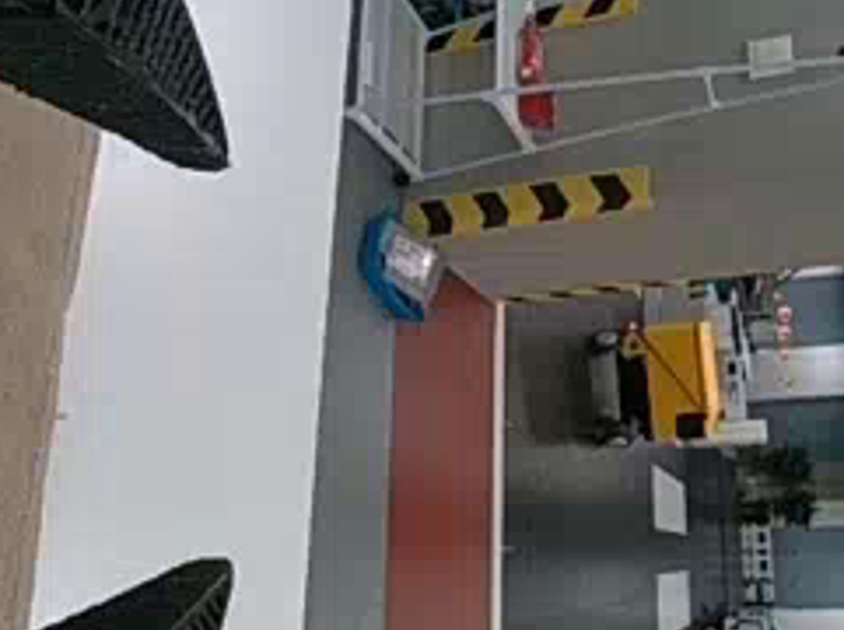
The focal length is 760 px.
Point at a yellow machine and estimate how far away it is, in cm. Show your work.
Pixel: (653, 365)
Opposite edges: (651, 328), (660, 440)
Apparent size = sqrt((660 - 651)^2 + (440 - 328)^2) = 112 px
True size ≈ 69.5 cm
Distance = focal length * true size / apparent size = 760 * 69.5 / 112 = 471.6 cm
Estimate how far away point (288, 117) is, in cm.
53.4
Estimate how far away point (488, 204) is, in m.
2.37
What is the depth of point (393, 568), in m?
2.28
